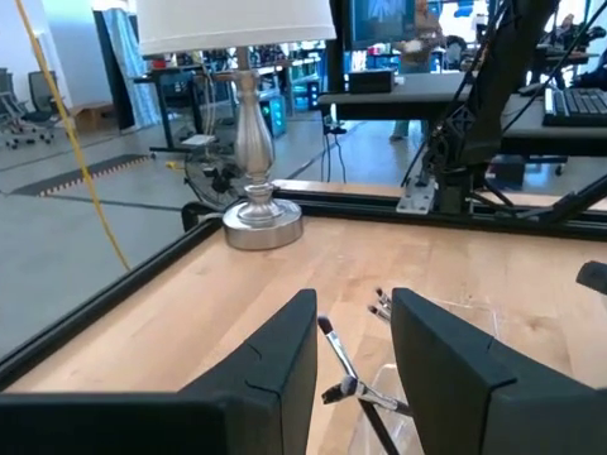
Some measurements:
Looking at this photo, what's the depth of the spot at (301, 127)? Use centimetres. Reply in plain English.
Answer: Maybe 519 cm.
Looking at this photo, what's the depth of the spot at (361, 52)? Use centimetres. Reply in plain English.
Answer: Maybe 106 cm.
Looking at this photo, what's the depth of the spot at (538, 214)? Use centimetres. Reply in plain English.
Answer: Maybe 61 cm.
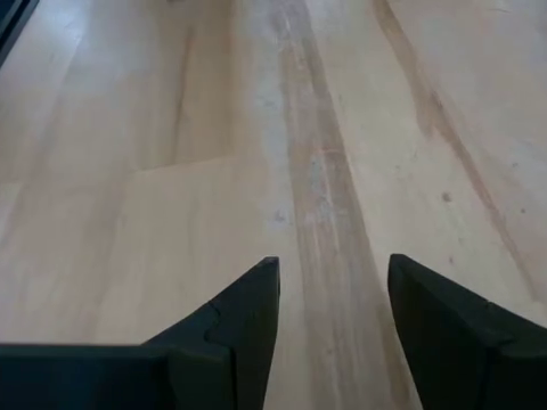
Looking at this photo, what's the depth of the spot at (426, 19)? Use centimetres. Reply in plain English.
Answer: Maybe 20 cm.
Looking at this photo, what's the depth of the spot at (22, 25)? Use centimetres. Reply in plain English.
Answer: Maybe 25 cm.
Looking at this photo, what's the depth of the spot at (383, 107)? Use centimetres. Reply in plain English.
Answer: Maybe 16 cm.
